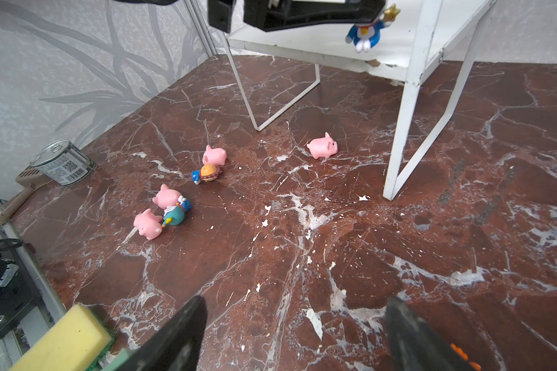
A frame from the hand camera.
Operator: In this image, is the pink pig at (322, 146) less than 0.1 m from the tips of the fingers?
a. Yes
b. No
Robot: b
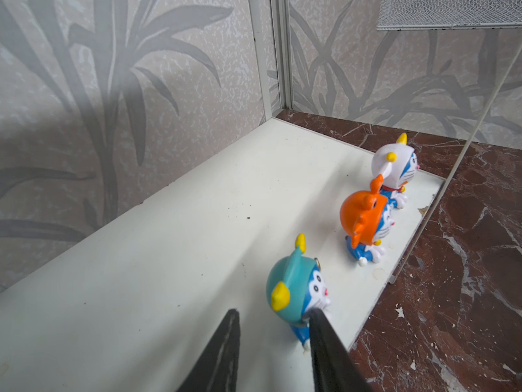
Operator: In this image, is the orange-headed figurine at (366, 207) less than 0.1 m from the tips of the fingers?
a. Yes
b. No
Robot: a
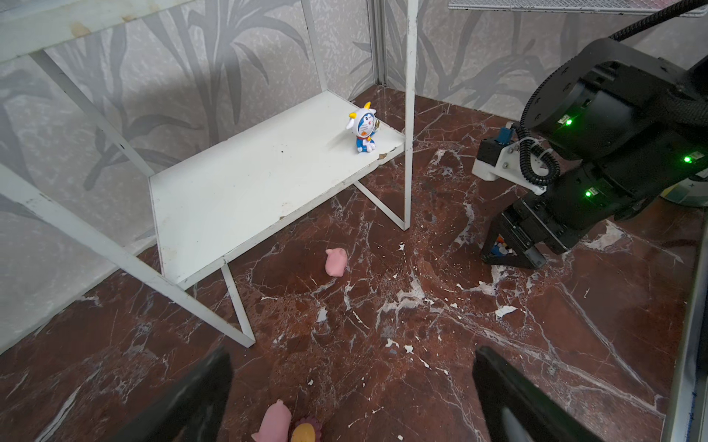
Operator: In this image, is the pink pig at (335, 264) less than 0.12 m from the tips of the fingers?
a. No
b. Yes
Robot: a
